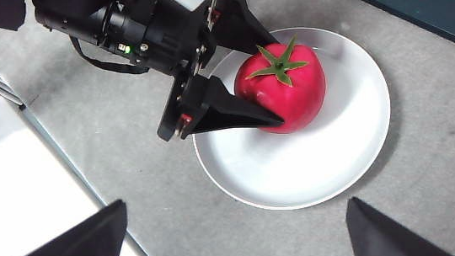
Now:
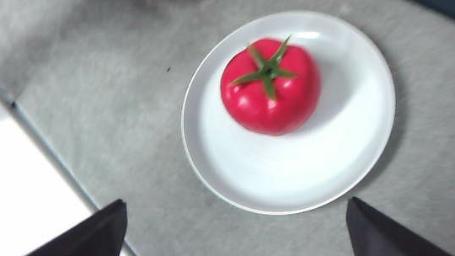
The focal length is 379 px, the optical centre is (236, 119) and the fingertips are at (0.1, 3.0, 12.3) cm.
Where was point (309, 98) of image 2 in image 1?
[315, 98]
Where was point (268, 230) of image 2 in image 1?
[273, 226]
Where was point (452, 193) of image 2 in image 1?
[442, 191]
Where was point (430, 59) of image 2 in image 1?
[422, 71]
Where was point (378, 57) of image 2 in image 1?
[375, 68]
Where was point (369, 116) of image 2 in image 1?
[367, 120]
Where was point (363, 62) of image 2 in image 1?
[361, 72]
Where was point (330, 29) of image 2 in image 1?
[331, 43]
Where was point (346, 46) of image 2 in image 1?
[346, 58]
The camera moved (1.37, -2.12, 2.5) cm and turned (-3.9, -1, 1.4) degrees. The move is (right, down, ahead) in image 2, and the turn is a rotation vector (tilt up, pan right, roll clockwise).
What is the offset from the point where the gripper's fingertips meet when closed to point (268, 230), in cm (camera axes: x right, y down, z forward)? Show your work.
In image 1: (273, 226)
Lens distortion: small
Without the rotation = (273, 226) rotated by (3.9, 1, -1.4) degrees = (281, 198)
Disparity in y = 198 - 230 = -32 px
Pixels from centre = 198 - 119 = 79 px
Depth = (focal length * move down - pixels from centre * move ahead) / disparity = (379 * (-2.12) - 79 * 2.5) / (-32) = (-803.48 - 197.5) / (-32) = -1000.98 / (-32) = 31.3 cm
Right of the camera = (x - centre x) * depth / focal length = (268 - 236) * 31.3 / 379 = 2.6 cm
Down from the camera = (y - centre y) * depth / focal length = (230 - 119) * 31.3 / 379 = 9.2 cm
Offset = (right, down, depth) - fingertips = (2.6, 9.2, 31.3) - (0.1, 3.0, 12.3) = (2.5, 6.2, 19.0) cm
If I closed now, would that point be between the fingertips? no
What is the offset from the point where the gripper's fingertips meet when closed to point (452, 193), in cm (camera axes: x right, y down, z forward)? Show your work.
In image 1: (442, 191)
Lens distortion: small
Without the rotation = (442, 191) rotated by (3.9, 1, -1.4) degrees = (450, 160)
Disparity in y = 160 - 193 = -33 px
Pixels from centre = 160 - 119 = 41 px
Depth = (focal length * move down - pixels from centre * move ahead) / disparity = (379 * (-2.12) - 41 * 2.5) / (-33) = (-803.48 - 102.5) / (-33) = -905.98 / (-33) = 27.5 cm
Right of the camera ~ 15.5 cm
Down from the camera ~ 5.3 cm
Offset = (right, down, depth) - fingertips = (15.5, 5.3, 27.5) - (0.1, 3.0, 12.3) = (15.4, 2.3, 15.2) cm
If I closed now, would that point be between the fingertips? no
